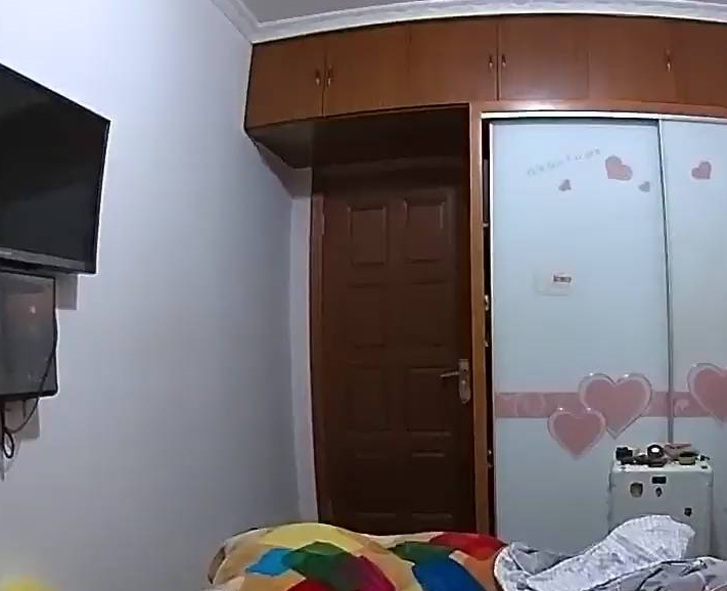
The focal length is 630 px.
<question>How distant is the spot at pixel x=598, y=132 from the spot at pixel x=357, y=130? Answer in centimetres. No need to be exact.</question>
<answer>108 cm</answer>
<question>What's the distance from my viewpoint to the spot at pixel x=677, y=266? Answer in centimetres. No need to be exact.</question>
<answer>224 cm</answer>
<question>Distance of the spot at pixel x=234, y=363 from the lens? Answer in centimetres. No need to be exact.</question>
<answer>265 cm</answer>
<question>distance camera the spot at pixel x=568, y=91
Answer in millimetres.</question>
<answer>2405 mm</answer>
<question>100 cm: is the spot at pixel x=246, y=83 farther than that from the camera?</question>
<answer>yes</answer>
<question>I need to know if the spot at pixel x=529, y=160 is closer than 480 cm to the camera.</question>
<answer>yes</answer>
